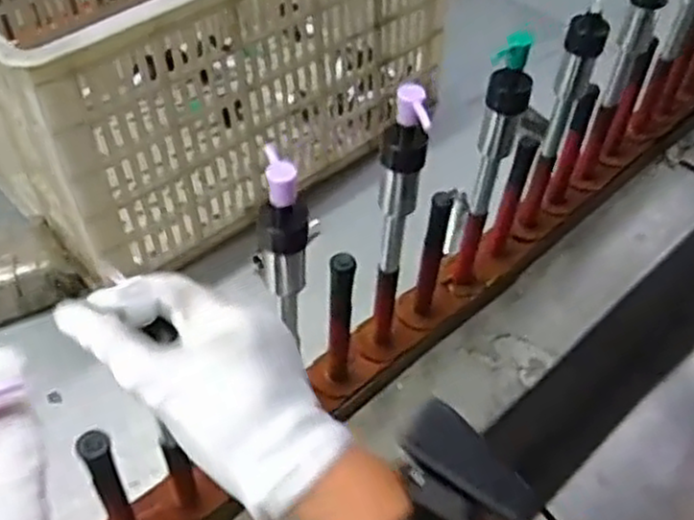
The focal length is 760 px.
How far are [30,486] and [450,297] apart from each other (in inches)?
17.27

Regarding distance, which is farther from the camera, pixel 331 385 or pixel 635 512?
pixel 635 512

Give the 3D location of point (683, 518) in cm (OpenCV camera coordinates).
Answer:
(35.1, 27.0, 77.4)

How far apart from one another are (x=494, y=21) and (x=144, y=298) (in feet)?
2.844

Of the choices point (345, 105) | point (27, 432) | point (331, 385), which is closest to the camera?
point (27, 432)

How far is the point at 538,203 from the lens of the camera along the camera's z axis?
72.6 cm

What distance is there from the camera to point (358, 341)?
2.128 ft

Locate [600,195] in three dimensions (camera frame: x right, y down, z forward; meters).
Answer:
(0.265, -0.066, 0.797)

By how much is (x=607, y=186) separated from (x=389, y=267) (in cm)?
34.2

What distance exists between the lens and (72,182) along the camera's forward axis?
59.3cm

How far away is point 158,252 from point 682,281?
1.835 feet

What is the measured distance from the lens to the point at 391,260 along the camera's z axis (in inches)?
22.46

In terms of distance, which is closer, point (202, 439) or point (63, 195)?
point (202, 439)

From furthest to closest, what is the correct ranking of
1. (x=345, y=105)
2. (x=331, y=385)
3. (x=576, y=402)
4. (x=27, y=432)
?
(x=345, y=105) > (x=576, y=402) > (x=331, y=385) > (x=27, y=432)

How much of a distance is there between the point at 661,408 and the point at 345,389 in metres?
0.435

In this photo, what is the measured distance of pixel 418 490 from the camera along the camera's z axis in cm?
35.0

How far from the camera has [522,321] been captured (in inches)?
27.07

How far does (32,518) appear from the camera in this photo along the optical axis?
31.7 cm

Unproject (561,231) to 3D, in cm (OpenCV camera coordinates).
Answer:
(21.2, -2.6, 75.2)

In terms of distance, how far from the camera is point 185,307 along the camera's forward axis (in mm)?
370

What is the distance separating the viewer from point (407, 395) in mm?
638
